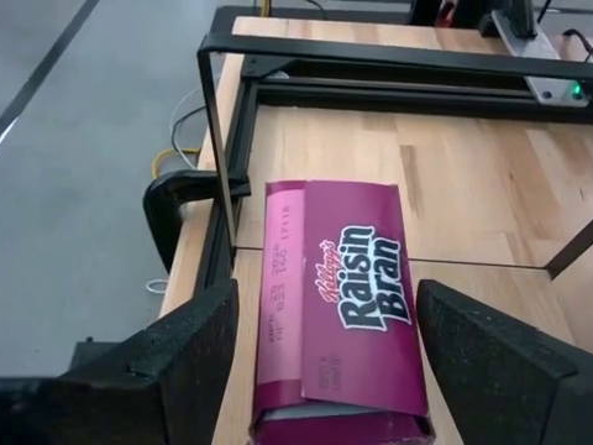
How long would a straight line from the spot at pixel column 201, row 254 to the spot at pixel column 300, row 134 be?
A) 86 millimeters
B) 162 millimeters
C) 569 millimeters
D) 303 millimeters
B
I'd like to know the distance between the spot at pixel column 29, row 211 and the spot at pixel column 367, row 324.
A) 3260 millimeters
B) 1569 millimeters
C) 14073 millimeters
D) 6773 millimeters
B
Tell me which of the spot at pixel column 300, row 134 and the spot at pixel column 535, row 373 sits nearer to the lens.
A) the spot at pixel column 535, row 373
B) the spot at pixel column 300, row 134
A
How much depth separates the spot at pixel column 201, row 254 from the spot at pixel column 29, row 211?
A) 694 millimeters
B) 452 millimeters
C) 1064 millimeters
C
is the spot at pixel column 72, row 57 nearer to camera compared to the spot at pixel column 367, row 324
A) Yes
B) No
B
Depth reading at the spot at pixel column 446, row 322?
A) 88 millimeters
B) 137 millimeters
A
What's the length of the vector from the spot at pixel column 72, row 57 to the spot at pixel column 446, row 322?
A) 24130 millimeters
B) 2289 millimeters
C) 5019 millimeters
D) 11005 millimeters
B
